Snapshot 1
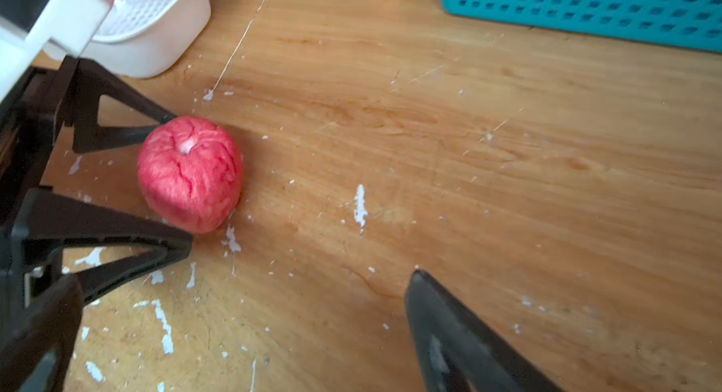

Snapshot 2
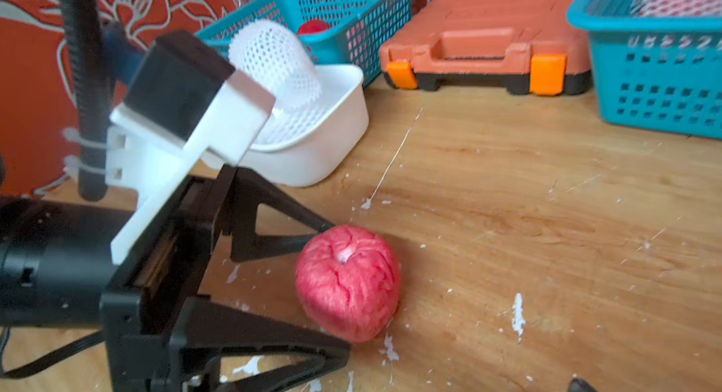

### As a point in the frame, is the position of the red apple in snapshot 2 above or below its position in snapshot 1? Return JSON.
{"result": "below"}

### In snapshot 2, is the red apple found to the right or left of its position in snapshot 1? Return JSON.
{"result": "right"}

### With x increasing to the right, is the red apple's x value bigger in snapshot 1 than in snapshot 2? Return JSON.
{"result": "no"}

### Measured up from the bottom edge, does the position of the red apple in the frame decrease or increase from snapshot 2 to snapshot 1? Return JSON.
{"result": "increase"}

